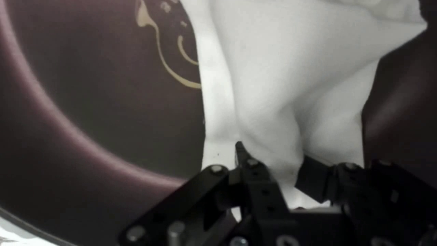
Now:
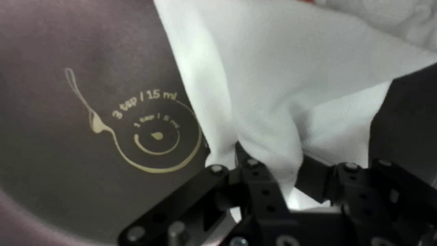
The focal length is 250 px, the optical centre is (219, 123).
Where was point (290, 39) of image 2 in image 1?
out of view
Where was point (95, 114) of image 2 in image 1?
[144, 7]
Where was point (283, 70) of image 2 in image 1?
out of view
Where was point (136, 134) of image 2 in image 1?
[182, 38]
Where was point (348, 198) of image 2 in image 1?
on the gripper
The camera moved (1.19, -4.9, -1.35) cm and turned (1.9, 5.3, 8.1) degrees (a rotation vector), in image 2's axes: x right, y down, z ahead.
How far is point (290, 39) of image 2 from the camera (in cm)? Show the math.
In image 1: out of view, so can't triangulate
Estimated depth ≈ 12.1 cm
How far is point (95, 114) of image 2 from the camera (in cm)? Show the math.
In image 1: (144, 7)
Lens distortion: small
With the camera's turn undone = (144, 7) rotated by (-1.9, -5.3, -8.1) degrees = (104, 27)
Disparity in y = 27 - 114 = -87 px
Pixels from centre = 27 - 123 = -96 px
Depth = (focal length · move down - pixels from centre · move ahead) / disparity = (250 · (-4.9) - (-96) · (-1.35)) / (-87) = (-1225 - 129.6) / (-87) = -1354.6 / (-87) = 15.6 cm
